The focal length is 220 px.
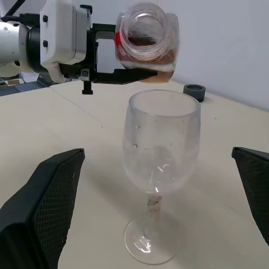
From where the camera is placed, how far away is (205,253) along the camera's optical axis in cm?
24.8

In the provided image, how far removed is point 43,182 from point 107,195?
0.265 meters

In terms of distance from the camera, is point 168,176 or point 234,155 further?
point 168,176

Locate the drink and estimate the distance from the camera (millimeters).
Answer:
(148,59), 212 millimeters

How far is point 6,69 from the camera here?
0.794 ft

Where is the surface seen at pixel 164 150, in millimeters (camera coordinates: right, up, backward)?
(25, -14, -186)

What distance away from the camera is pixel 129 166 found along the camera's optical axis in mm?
205

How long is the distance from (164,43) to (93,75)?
0.082 meters

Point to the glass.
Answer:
(159, 150)

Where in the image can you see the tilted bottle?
(145,41)

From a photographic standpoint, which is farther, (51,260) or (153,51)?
(153,51)

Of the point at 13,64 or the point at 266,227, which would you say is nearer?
the point at 266,227

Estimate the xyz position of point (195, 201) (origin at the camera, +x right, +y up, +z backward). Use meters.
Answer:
(0.087, -0.096, -0.315)

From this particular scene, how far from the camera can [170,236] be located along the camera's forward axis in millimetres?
267

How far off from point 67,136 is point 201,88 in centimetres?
42.2

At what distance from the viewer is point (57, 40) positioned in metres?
0.185

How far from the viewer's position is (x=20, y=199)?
0.205 feet

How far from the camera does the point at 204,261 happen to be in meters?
0.241

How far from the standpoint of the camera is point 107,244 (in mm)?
257

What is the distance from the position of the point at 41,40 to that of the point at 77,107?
0.403 metres
